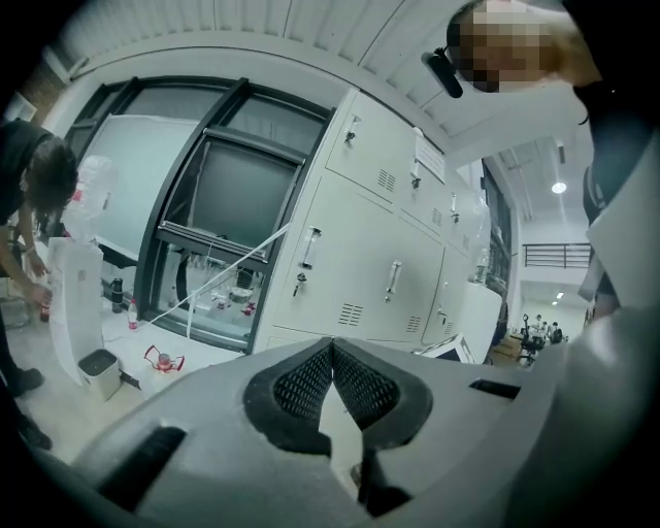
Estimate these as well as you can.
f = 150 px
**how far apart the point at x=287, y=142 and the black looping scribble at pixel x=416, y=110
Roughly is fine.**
I can't see the black looping scribble here.

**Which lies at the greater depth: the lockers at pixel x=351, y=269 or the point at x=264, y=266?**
The point at x=264, y=266.

